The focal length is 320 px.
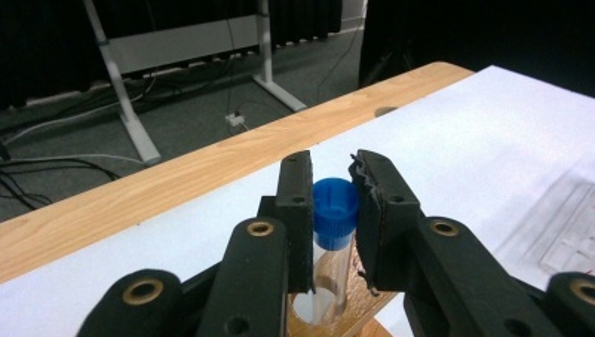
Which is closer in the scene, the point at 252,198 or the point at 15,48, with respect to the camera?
the point at 252,198

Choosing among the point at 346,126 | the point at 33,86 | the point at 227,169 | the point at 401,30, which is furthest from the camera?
the point at 33,86

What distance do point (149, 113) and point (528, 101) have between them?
1595mm

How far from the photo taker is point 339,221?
0.085m

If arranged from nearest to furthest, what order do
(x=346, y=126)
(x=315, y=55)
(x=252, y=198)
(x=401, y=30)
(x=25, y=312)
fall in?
(x=25, y=312) < (x=252, y=198) < (x=346, y=126) < (x=401, y=30) < (x=315, y=55)

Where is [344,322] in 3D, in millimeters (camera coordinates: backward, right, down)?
(-120, 18, 58)

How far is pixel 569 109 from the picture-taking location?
438 mm

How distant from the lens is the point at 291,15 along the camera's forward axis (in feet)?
7.299

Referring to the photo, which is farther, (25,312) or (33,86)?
(33,86)

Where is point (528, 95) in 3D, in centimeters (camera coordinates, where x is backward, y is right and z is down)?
(-46.8, 34.2, -10.8)

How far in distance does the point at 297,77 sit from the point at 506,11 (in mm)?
1182

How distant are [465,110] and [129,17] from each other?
1689 mm

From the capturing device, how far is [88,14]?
1216 millimetres

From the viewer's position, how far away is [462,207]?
29.4cm

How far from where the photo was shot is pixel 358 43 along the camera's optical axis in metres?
2.433

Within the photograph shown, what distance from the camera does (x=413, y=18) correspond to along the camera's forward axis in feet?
4.259

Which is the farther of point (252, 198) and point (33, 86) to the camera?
point (33, 86)

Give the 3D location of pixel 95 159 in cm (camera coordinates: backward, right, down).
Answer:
(-134.4, -83.8, -3.7)

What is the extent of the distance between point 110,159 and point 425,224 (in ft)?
4.942

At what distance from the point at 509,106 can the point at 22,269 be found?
57.6 cm

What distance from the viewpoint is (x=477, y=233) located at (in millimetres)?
270

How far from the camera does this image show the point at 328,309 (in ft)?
0.347

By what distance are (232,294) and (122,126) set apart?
169.7 centimetres
